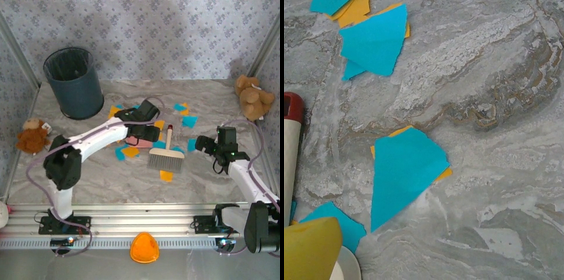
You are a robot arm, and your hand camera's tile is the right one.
| sensor-to-cyan scrap seen at (404, 171) distance | 193 millimeters |
| sideways move to the cyan scrap seen at (404, 171) | 40 millimeters to the left |
